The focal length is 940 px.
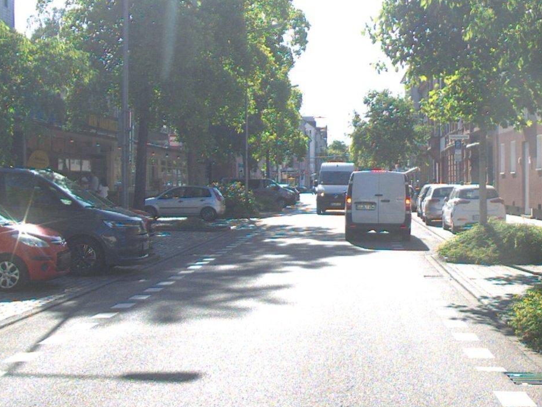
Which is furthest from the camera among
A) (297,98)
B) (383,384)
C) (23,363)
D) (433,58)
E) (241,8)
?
(297,98)

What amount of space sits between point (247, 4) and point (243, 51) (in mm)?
3464

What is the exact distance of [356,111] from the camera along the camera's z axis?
6869cm

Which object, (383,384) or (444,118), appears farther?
(444,118)

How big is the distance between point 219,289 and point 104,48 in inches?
748

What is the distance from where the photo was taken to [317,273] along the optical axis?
17010 millimetres

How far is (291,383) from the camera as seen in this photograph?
7.44m

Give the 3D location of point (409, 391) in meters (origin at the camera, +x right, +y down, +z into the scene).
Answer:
(1.06, 1.38, 7.18)

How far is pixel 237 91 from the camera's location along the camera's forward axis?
133ft

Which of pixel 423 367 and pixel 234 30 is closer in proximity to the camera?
pixel 423 367

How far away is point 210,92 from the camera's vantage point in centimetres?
3922

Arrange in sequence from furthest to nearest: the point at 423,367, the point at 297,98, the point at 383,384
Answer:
the point at 297,98, the point at 423,367, the point at 383,384

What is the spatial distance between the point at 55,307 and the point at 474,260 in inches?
360

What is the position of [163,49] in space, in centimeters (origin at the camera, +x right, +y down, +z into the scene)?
(-339, -464, 3030)

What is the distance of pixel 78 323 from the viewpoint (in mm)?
11511

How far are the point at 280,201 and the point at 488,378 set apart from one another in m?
57.8

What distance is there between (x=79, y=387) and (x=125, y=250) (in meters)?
10.3

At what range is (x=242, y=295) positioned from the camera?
45.8 feet

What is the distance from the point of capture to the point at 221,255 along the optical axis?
2208cm

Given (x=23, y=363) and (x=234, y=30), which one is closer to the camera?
(x=23, y=363)

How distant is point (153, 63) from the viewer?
101ft

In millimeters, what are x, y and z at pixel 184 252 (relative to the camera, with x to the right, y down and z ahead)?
(-2124, 1154, 23825)

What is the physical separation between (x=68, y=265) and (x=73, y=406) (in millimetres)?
9138
